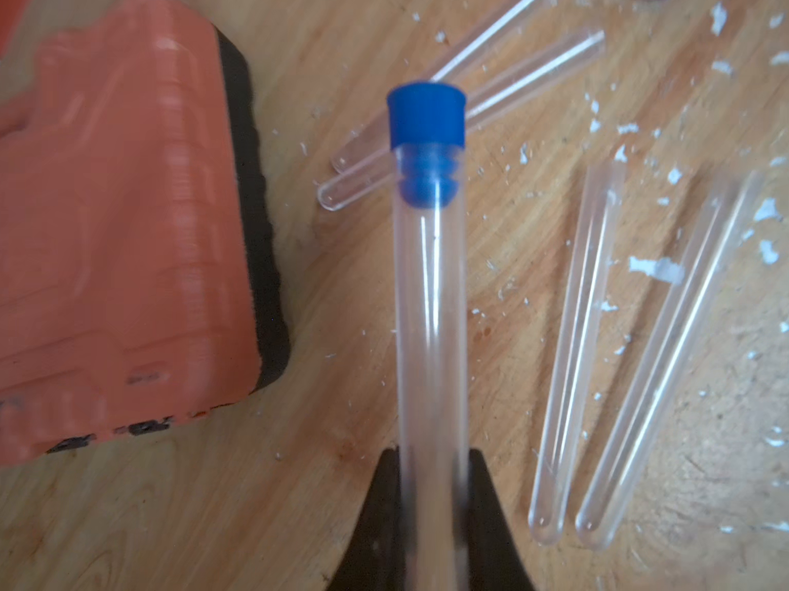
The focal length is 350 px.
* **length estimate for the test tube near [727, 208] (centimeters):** 15.4
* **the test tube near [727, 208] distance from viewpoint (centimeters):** 14.0
